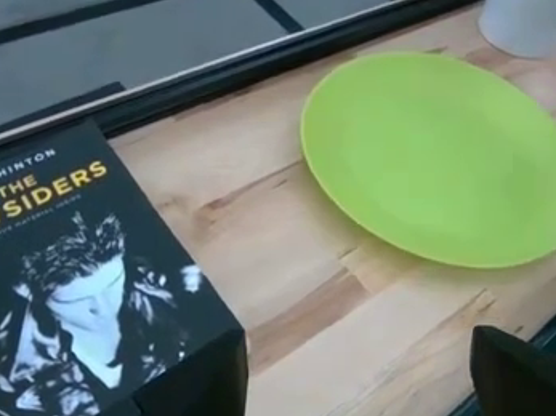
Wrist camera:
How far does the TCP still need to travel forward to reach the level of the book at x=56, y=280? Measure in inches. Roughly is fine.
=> Around 8 inches to go.
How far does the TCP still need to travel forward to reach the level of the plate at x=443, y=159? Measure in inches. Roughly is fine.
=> Around 15 inches to go.
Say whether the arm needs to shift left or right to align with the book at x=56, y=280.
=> Looks like left.
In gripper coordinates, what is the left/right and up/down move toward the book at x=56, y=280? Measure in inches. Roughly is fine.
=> Shift 7 inches left and 3 inches down.
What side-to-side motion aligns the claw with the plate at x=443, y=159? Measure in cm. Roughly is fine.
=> About 11 centimetres right.
